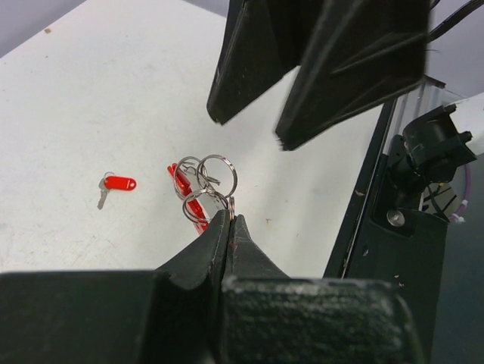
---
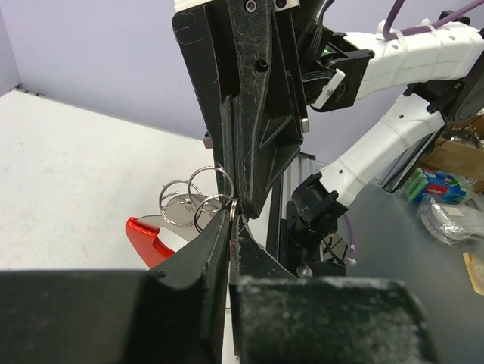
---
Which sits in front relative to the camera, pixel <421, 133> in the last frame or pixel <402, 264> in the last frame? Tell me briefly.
That would be pixel <421, 133> in the last frame.

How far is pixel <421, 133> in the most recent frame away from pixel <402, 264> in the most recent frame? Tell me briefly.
They're about 13in apart.

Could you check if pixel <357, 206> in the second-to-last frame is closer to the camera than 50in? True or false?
true

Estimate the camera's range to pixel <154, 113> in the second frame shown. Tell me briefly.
Depth: 32in.

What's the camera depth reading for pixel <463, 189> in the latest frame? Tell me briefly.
The camera is 29in from pixel <463, 189> in the latest frame.

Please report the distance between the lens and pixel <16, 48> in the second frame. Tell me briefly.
29in, roughly.

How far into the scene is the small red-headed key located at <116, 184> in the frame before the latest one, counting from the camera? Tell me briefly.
Approximately 18in.

